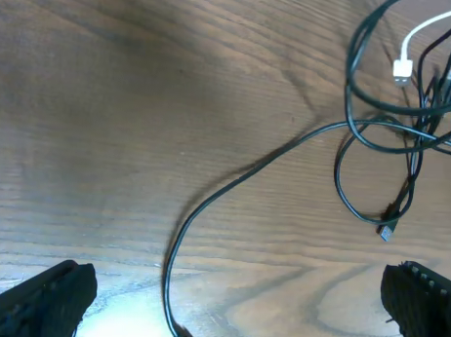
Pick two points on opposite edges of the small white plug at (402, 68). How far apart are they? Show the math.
Physical span ≈ 3.0 cm
Endpoints: (402, 59), (402, 85)
Span in the image = 85 - 59 = 26 px
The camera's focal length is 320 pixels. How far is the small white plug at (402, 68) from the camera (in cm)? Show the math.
Depth = focal length * physical span / span in the image = 320 * 3.0 / 26 = 36.9 cm
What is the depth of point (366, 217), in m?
0.346
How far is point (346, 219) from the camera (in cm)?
33.4
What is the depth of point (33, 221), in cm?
21.7
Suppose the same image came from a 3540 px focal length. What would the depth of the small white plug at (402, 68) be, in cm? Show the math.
Depth = focal length * physical span / span in the image = 3540 * 3.0 / 26 = 408.5 cm
